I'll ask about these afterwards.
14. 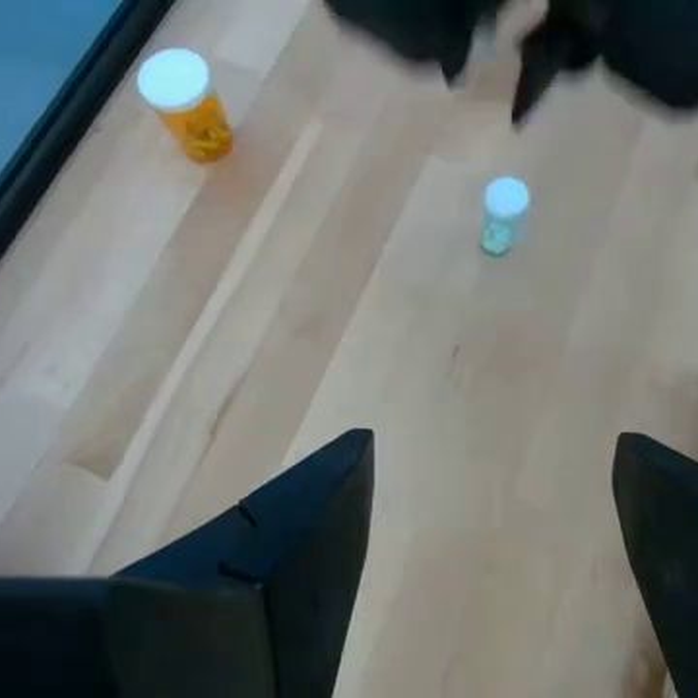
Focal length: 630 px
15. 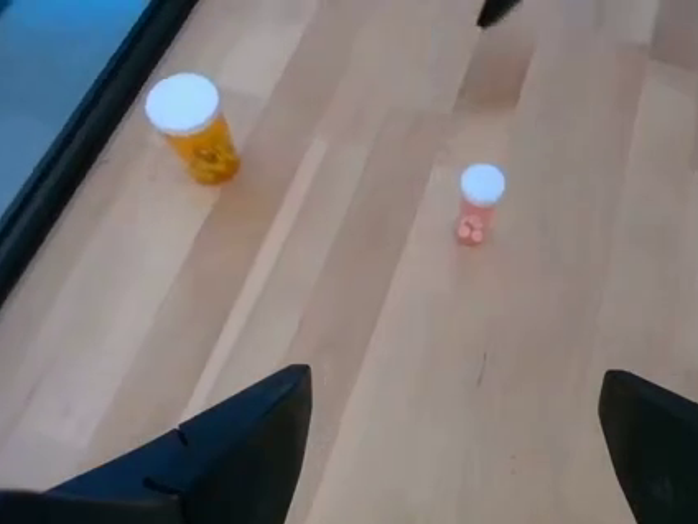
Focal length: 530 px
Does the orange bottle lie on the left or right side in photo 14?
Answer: Left
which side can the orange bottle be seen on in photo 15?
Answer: Left
